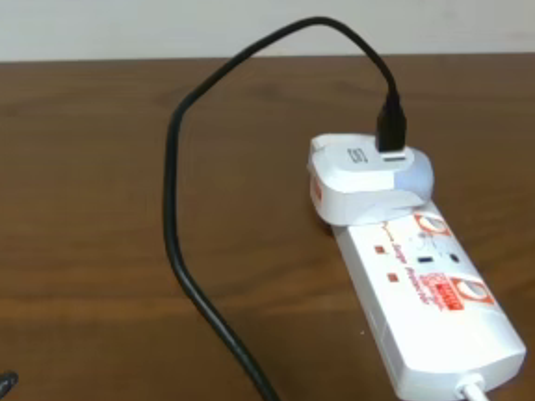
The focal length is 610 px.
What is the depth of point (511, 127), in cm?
50.5
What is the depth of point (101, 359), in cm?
29.0
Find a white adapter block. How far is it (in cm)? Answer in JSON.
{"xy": [448, 340], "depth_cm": 27.0}
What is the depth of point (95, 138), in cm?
47.0
